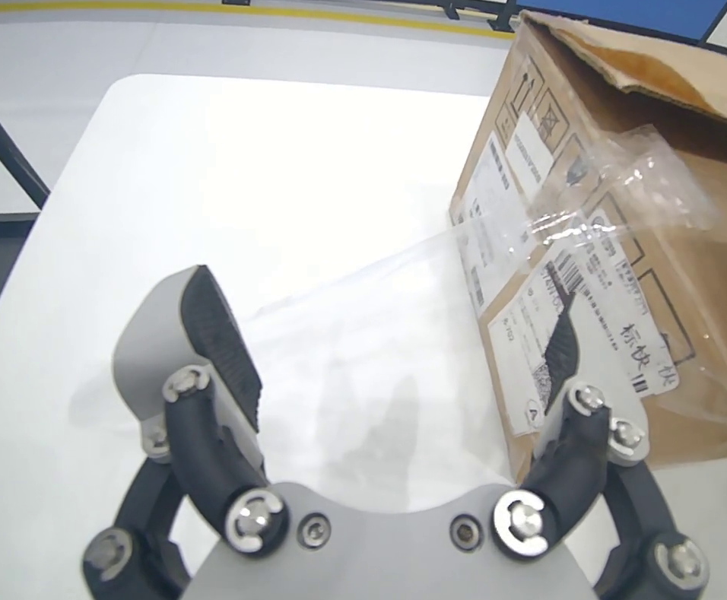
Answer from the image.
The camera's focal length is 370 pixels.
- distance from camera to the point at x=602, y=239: 146 mm
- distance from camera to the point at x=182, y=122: 358 mm
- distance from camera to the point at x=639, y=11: 1826 mm
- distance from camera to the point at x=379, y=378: 252 mm
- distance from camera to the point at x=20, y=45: 1294 mm
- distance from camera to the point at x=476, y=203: 275 mm
